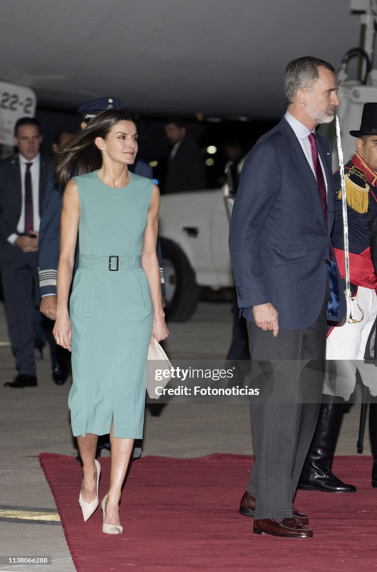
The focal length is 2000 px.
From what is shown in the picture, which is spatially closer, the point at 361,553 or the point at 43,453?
the point at 361,553

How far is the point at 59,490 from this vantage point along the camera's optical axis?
9552 mm

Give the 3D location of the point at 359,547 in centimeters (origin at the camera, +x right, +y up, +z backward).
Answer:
(68, -104, -796)

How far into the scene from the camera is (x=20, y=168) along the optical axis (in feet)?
50.4

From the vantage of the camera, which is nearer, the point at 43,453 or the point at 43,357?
the point at 43,453

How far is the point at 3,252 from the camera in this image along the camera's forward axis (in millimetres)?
15441

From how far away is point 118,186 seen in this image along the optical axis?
850 cm

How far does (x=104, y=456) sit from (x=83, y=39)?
8.04 meters

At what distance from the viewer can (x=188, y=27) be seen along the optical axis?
62.3 ft

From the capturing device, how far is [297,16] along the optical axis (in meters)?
19.9

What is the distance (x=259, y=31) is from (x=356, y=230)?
1031 cm

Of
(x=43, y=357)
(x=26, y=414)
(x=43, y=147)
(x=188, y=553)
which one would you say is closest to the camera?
(x=188, y=553)

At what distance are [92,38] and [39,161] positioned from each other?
344 cm

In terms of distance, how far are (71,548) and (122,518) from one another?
3.17 ft

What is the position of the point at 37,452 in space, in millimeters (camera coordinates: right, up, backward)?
(-846, -930, -11200)

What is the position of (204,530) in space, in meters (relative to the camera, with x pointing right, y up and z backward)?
(0.07, -1.02, -8.35)

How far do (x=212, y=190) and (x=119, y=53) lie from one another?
11.3ft

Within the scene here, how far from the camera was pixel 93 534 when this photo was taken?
8.17 meters

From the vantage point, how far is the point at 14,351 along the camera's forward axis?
50.2 ft

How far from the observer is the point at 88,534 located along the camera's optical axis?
816cm

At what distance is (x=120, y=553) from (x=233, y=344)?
7530 mm

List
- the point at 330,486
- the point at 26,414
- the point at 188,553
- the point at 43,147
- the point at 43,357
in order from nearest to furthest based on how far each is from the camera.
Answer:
the point at 188,553 → the point at 330,486 → the point at 26,414 → the point at 43,357 → the point at 43,147

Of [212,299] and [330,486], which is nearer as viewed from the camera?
[330,486]
